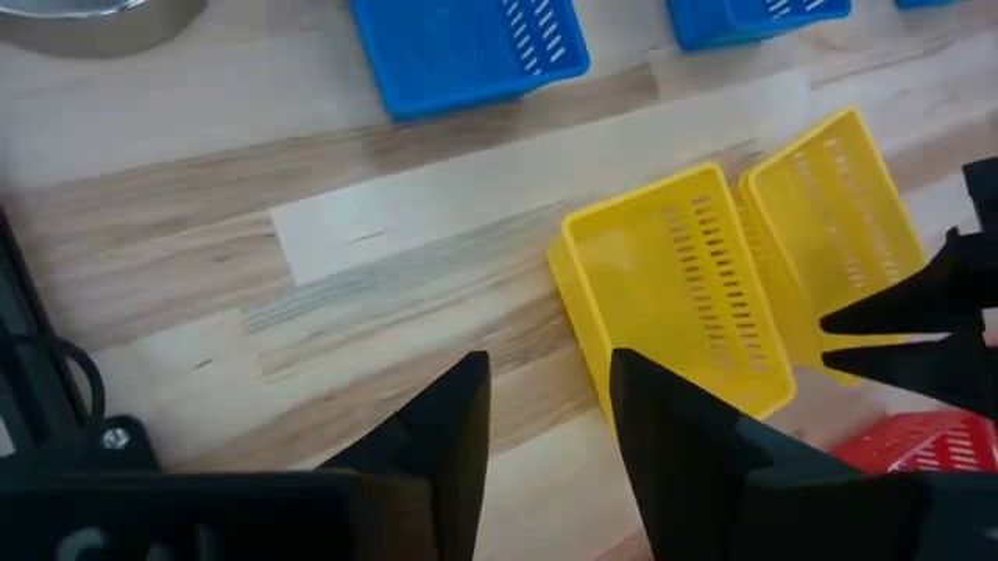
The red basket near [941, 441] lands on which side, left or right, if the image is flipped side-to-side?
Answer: Left
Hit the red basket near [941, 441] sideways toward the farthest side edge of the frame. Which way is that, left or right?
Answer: Left
